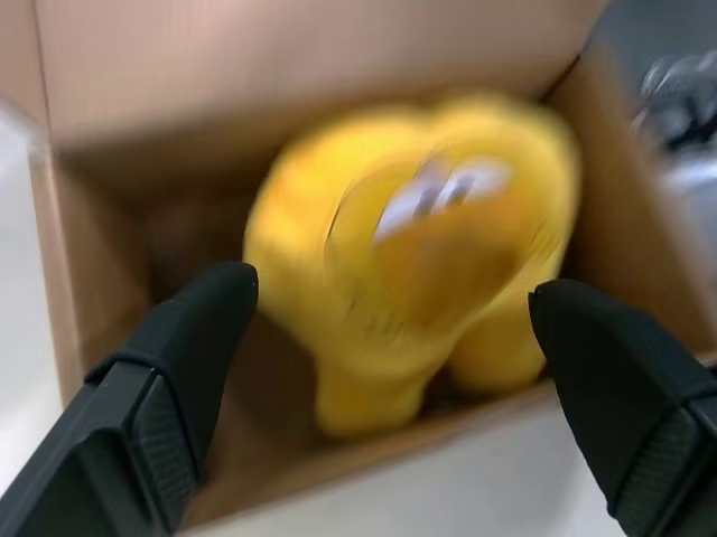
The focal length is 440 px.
Tell me how far into the scene the spot at (150, 91) sits, measured from the camera. [millimetres]
124
depth from camera for the spot at (452, 481)
[millimetres]
141
At what distance from the camera does the spot at (542, 200) appear, in millimetres?
116
Distance between the spot at (532, 215) and the spot at (452, 481) please
[millimetres]
88
Would you say the spot at (500, 275) sits under 200 millimeters away from the camera?
Yes.
Tell me the distance from the viewpoint to the spot at (466, 169). [millimetres]
111
I'd like the distance from the camera to the spot at (532, 215). [millimetres]
116
